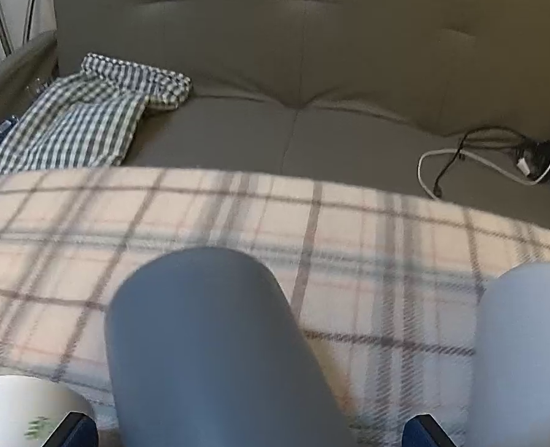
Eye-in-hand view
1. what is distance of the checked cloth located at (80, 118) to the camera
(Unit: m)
The checked cloth located at (80, 118) has a depth from the camera of 0.604 m.
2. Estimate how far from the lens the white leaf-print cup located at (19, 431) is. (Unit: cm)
The range from the camera to the white leaf-print cup located at (19, 431) is 8.0 cm.
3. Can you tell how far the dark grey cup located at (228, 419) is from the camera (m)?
The distance between the lens and the dark grey cup located at (228, 419) is 0.081 m.
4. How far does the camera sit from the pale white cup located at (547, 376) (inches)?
The camera is separated from the pale white cup located at (547, 376) by 3.8 in.
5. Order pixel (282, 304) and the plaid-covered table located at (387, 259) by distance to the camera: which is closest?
Between pixel (282, 304) and the plaid-covered table located at (387, 259), the one more in the foreground is pixel (282, 304).
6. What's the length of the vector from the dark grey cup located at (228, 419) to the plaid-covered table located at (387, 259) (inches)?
The vector from the dark grey cup located at (228, 419) to the plaid-covered table located at (387, 259) has a length of 5.9 in.
